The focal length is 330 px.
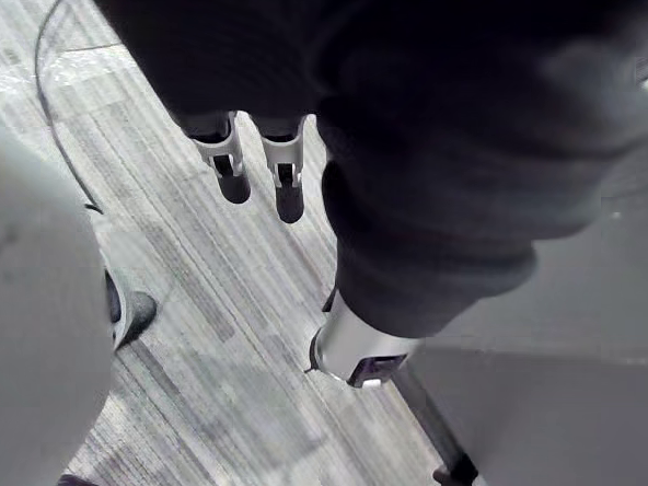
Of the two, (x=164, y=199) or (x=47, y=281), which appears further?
(x=164, y=199)

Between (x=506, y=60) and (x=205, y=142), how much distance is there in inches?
4.76

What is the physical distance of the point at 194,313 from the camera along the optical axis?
58.4 cm

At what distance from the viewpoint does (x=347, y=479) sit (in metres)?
0.655

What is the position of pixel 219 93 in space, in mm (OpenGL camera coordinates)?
(-27, 38, -88)

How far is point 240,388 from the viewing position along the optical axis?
594mm

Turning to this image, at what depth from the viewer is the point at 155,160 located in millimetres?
609

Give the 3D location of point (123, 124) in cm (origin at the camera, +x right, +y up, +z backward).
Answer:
(-34.8, 20.4, -59.8)

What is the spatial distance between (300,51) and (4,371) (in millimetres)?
169

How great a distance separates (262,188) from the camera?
26.69 inches

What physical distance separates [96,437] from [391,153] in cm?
65.0

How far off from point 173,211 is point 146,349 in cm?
23.9

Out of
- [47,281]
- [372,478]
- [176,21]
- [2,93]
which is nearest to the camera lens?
[176,21]

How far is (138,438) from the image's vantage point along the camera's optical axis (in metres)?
0.518

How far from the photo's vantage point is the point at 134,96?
0.614 meters

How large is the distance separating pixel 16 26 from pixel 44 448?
0.704 metres

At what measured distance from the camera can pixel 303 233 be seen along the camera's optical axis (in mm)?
697

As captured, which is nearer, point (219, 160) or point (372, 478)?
point (219, 160)

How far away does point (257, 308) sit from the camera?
630mm

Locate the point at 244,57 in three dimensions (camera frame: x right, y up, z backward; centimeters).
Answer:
(-1.7, 4.0, -7.4)

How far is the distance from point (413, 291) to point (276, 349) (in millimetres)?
589

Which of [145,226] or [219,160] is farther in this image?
[145,226]

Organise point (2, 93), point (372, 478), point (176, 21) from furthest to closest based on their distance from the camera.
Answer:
point (372, 478) → point (2, 93) → point (176, 21)
